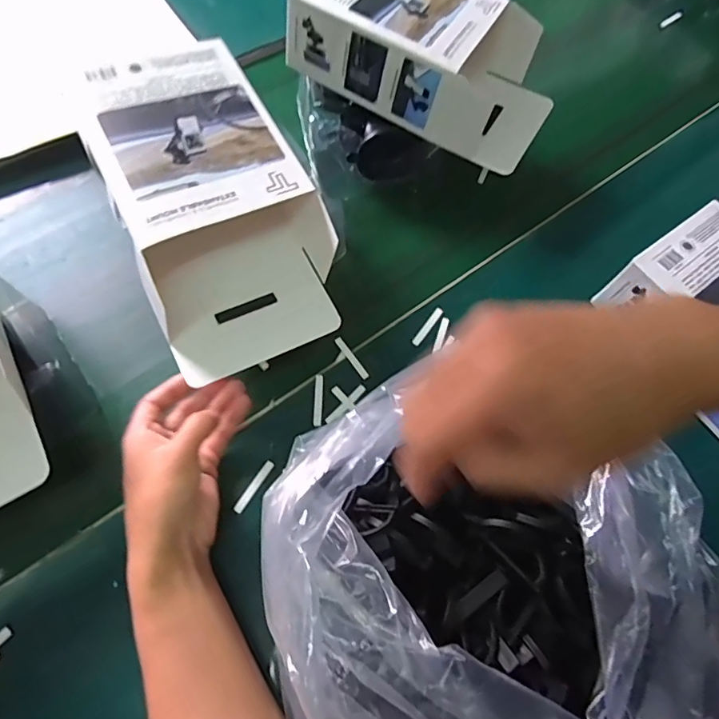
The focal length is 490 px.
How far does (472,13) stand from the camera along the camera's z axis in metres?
0.476

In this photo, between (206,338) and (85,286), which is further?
(85,286)

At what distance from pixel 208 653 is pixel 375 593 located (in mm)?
116

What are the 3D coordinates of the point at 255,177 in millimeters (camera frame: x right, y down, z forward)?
(-77, -135, 366)

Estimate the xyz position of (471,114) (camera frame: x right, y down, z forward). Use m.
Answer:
(0.106, -0.232, 0.470)

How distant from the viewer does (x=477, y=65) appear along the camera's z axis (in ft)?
1.762

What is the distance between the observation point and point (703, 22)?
808mm

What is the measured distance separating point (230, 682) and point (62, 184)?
1.669 ft

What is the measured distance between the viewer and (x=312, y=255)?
0.421 meters

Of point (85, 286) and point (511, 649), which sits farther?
point (85, 286)

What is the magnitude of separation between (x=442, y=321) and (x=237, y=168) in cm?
22.8

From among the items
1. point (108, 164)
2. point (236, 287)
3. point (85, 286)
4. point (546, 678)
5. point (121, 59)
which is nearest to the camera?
point (546, 678)

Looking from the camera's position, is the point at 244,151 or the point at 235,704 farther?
the point at 244,151

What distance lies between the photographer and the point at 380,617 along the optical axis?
0.262m

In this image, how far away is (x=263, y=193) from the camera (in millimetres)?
364

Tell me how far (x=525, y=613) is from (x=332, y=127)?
1.557ft

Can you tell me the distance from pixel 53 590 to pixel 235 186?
319mm

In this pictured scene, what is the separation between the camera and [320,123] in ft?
1.719

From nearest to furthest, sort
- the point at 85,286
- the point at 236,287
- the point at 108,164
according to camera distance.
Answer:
1. the point at 108,164
2. the point at 236,287
3. the point at 85,286

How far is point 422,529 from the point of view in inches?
12.52

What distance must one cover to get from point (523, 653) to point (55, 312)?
1.560ft

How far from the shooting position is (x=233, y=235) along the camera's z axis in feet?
1.299

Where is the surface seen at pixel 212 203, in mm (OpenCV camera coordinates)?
(-105, -111, 353)
